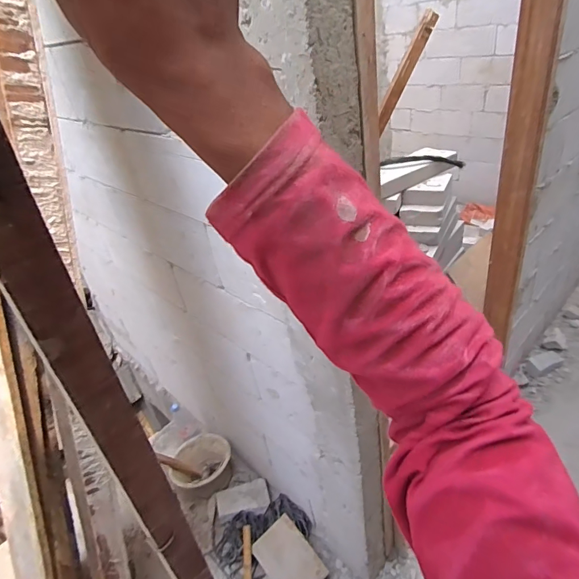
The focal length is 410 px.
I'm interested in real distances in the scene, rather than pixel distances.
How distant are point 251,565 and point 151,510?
117.8cm

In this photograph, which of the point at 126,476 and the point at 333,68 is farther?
the point at 333,68

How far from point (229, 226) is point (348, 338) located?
0.089m

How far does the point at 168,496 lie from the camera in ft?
1.732

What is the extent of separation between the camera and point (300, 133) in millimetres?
192

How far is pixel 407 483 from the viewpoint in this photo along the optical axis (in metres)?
0.239

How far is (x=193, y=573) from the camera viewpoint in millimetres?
619

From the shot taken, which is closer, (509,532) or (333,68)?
(509,532)

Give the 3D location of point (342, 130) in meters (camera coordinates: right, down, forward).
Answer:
(0.080, -0.233, 0.603)

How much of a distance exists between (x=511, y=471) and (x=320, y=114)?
1.648ft

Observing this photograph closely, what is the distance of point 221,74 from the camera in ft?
0.574

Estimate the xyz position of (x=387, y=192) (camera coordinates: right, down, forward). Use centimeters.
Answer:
(45.4, -44.7, 186.8)

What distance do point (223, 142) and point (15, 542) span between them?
55.63 inches

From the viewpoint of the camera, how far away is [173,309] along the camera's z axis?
1.520 m

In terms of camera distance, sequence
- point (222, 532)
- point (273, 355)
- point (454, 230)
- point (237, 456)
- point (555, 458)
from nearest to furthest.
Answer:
point (555, 458), point (273, 355), point (222, 532), point (237, 456), point (454, 230)

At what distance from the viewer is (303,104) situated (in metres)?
0.585

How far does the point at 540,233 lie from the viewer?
153.7cm

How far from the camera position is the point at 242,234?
21.5 centimetres

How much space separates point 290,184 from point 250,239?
0.039 metres

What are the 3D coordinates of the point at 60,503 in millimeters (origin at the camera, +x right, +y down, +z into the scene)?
(-690, 651, 1312)

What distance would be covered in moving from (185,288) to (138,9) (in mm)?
1246

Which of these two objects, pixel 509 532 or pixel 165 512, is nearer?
pixel 509 532

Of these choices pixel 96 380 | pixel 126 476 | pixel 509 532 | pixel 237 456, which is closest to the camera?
pixel 509 532
